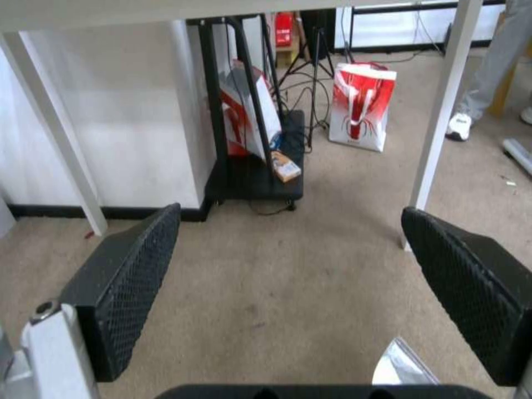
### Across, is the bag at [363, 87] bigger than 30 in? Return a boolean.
False

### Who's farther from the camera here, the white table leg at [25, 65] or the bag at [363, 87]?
The bag

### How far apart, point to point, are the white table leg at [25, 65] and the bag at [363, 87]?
131.3 cm

